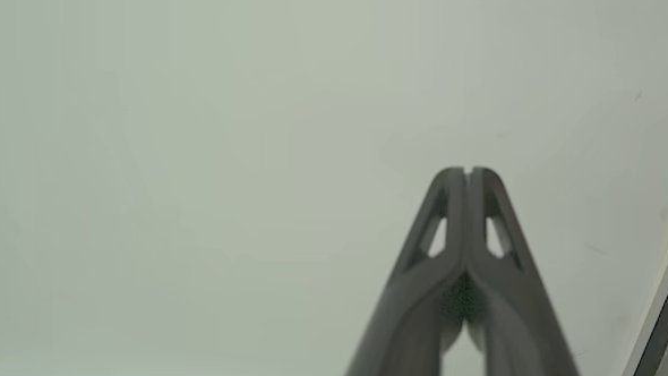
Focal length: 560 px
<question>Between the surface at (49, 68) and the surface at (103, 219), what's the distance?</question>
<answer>241 mm</answer>
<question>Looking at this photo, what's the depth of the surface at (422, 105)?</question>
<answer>722 mm</answer>
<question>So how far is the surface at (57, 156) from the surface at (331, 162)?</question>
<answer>370 mm</answer>
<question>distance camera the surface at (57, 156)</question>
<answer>858 mm</answer>
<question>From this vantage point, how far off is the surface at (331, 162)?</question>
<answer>799 mm</answer>
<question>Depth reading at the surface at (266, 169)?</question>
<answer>822 mm</answer>
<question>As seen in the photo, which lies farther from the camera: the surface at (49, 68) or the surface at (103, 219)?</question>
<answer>the surface at (103, 219)</answer>
